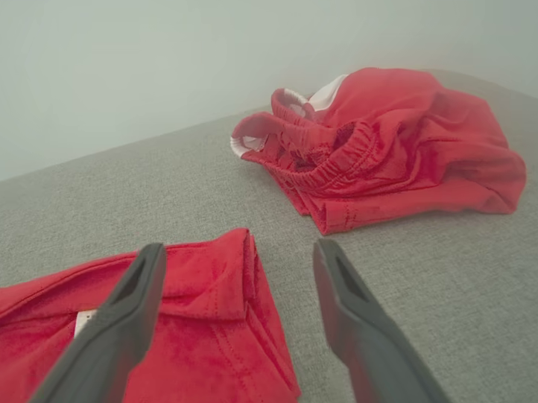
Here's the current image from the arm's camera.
<question>Quick check: width of the red garment located at (381,151) (millimeters)? A rough figure will do.</question>
<answer>Something like 163 mm.</answer>
<question>Estimate the camera's range to the red garment located at (381,151). Measure in millimeters. A rough figure will do.</question>
<answer>About 224 mm from the camera.</answer>
